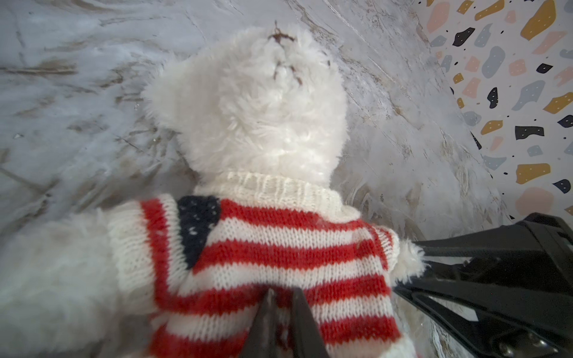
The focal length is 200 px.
**Question:** Would the unheld teddy bear located at x=183, y=260 mostly fit inside a crop of the image's right half?
**Answer:** no

**Question:** If I pad the canvas so the unheld teddy bear located at x=183, y=260 ends up centred, which side needs the extra padding, left or right?
**Answer:** left

**Question:** The sleeve located at x=160, y=229 gets reached by a sideways scan starting at the image centre if the scan goes which way, left or right?
**Answer:** left

**Question:** Would taping a card over the left half of the image leave the sleeve located at x=160, y=229 mostly uncovered?
**Answer:** no

